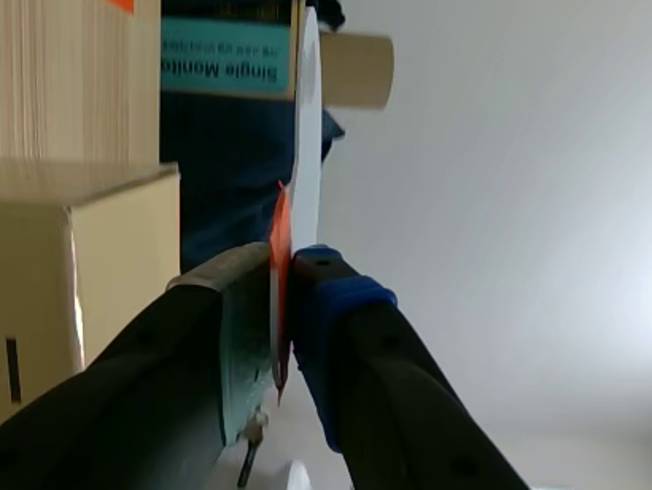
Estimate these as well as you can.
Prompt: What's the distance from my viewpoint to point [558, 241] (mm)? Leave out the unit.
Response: 1520

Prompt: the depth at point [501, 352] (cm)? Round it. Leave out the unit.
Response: 200

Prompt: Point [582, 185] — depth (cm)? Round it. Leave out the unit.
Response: 136

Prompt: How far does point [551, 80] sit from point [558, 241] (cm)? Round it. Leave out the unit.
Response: 49

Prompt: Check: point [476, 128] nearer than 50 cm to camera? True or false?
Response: False.

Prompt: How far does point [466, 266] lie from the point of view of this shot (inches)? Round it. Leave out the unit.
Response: 65

